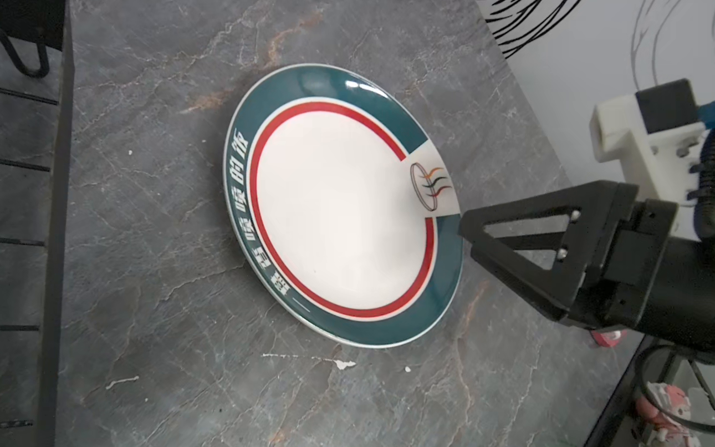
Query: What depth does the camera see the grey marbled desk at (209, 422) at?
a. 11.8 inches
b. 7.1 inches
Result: b.
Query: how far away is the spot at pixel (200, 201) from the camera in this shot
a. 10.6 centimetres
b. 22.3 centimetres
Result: b.
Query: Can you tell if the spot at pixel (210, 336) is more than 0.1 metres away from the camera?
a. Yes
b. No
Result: a.
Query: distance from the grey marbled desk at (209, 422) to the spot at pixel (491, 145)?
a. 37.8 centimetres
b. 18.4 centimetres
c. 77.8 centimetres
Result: a.
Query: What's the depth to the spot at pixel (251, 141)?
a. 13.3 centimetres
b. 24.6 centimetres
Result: b.
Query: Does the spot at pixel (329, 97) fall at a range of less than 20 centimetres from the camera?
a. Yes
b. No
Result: b.
